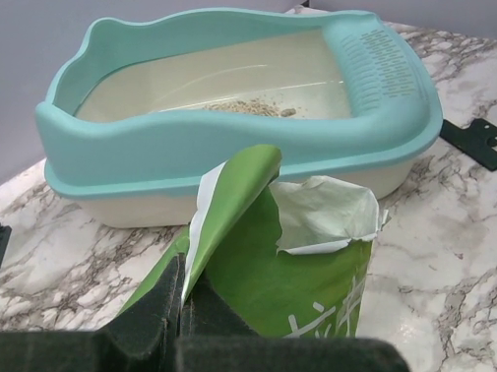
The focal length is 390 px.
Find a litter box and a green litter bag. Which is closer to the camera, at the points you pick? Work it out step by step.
Litter box: pixel (137, 118), depth ≈ 38.9 cm
Green litter bag: pixel (281, 249), depth ≈ 17.2 cm
Comparison: 17.2 < 38.9
Closer: green litter bag
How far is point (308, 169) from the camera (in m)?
0.380
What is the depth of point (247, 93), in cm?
65.4
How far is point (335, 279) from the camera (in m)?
0.184
